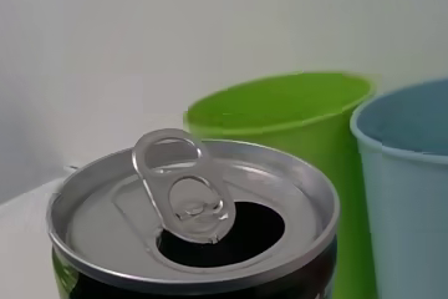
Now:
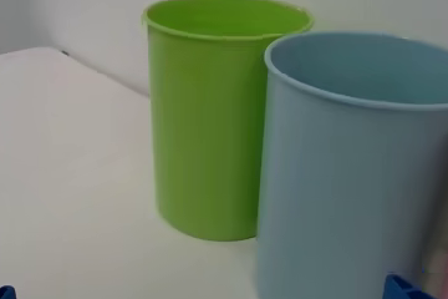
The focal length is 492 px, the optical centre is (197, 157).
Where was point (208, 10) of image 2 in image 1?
[245, 98]
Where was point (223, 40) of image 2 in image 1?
[293, 126]
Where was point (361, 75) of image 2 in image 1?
out of view
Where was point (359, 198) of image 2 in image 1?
out of view
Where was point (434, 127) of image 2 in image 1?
out of view
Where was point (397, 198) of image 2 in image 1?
out of view
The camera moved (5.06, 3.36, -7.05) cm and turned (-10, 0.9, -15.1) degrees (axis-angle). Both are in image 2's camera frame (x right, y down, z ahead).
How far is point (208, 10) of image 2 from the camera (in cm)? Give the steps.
Match in image 1: (245, 98)
Lens distortion: small
Without the rotation = (245, 98) rotated by (10, -0.9, 15.1) degrees = (264, 24)
Disparity in x = 264 − 208 = 56 px
Pixels from centre = 264 − 197 = 67 px
Depth = (focal length × move right − pixels from centre × move ahead) ÷ disparity = (492 × 5.06 − 67 × (-7.05)) ÷ 56 = (2489.52 − (-472.35)) ÷ 56 = 2961.87 ÷ 56 = 52.9 cm
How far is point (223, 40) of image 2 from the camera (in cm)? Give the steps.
Match in image 1: (293, 126)
Lens distortion: small
Without the rotation = (293, 126) rotated by (10, -0.9, 15.1) degrees = (303, 65)
Disparity in x = 303 − 223 = 80 px
Pixels from centre = 303 − 197 = 106 px
Depth = (focal length × move right − pixels from centre × move ahead) ÷ disparity = (492 × 5.06 − 106 × (-7.05)) ÷ 80 = (2489.52 − (-747.3)) ÷ 80 = 3236.82 ÷ 80 = 40.5 cm
